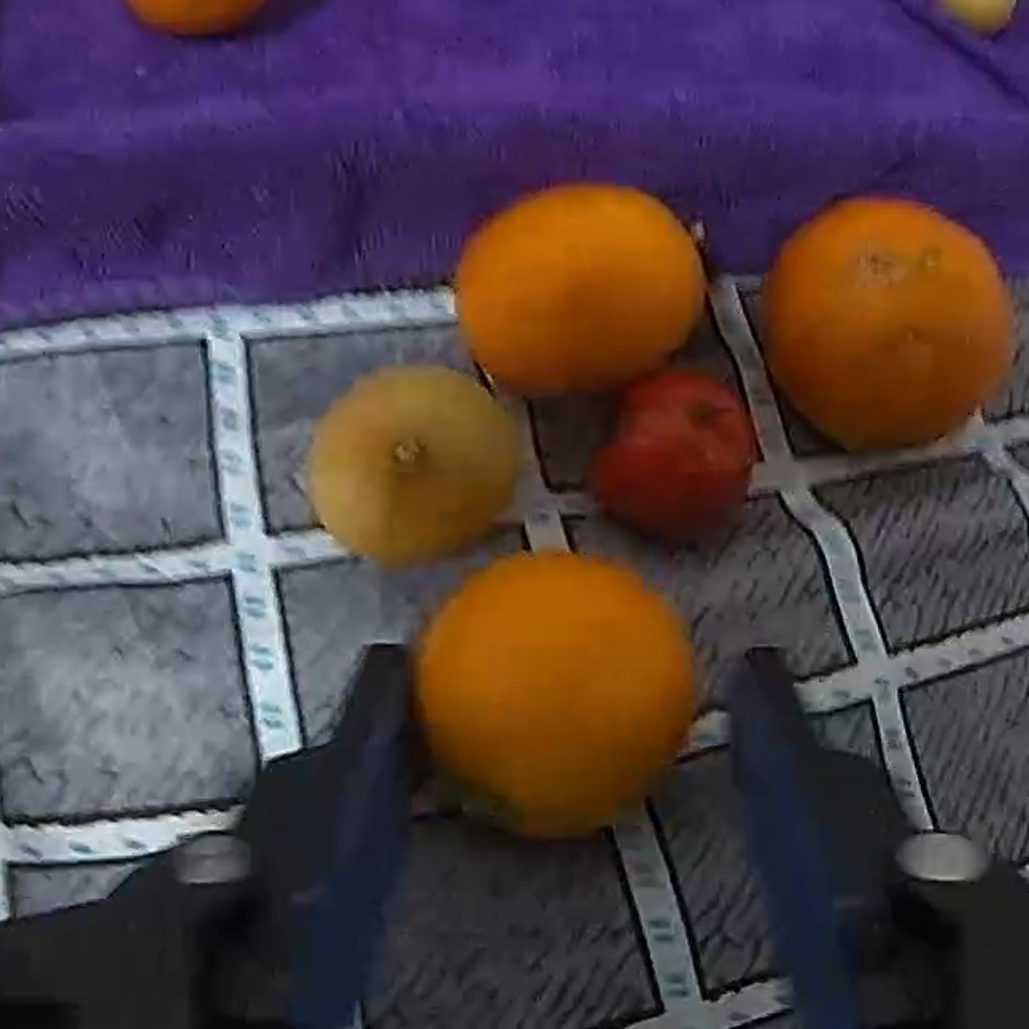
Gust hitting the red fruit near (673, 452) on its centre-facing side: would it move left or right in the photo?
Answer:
right
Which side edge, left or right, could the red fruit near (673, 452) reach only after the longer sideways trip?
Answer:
left
